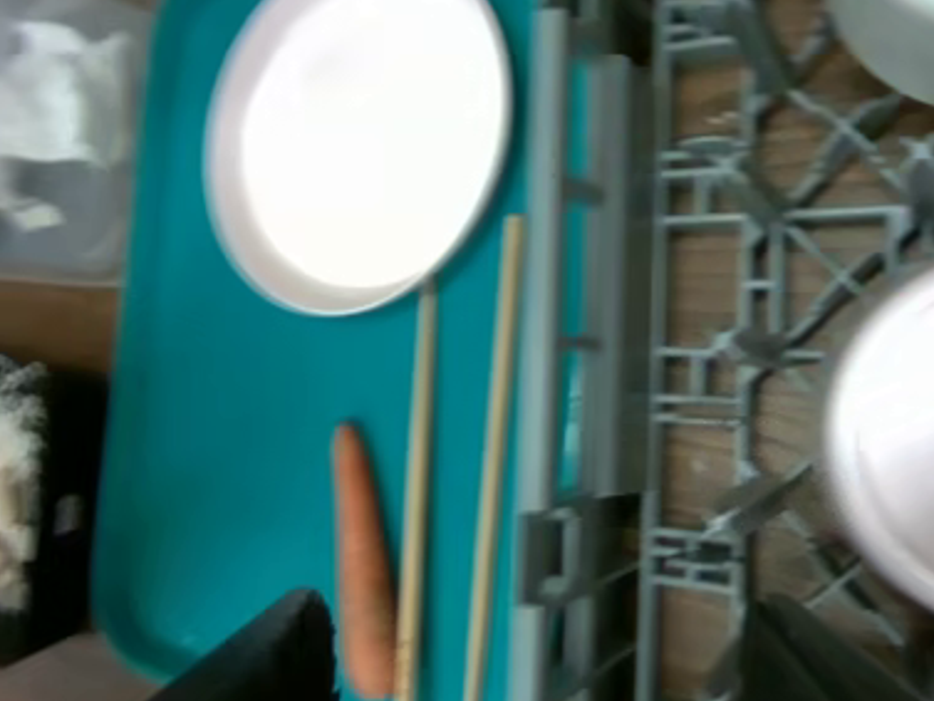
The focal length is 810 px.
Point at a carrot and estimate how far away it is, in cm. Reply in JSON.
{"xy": [362, 548], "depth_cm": 37.6}
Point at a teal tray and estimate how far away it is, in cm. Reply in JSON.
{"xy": [241, 377], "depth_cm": 44.5}
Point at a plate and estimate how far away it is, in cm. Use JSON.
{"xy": [362, 97], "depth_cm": 41.2}
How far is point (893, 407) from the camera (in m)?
0.21
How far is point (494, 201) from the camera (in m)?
0.38
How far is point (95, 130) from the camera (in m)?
0.48
